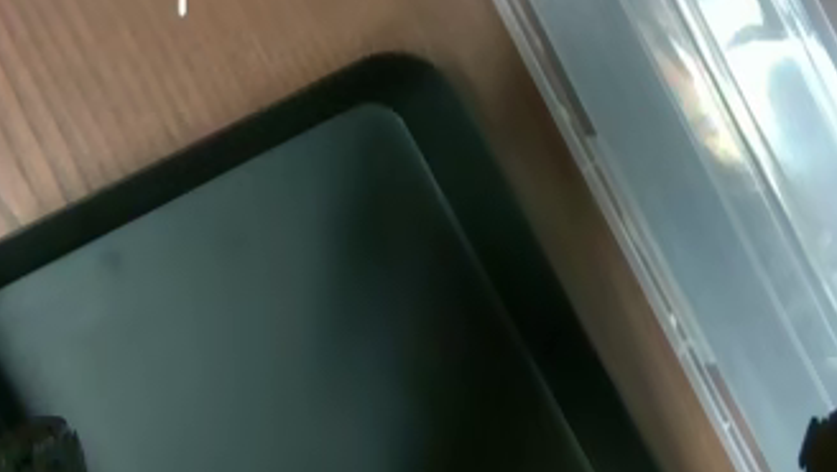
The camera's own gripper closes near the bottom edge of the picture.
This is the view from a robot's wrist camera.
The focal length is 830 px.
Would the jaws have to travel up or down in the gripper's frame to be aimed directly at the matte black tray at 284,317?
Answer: down
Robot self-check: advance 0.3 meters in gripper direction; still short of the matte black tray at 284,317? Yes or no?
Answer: no
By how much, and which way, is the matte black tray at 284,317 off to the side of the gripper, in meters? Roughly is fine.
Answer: 0.05 to the left
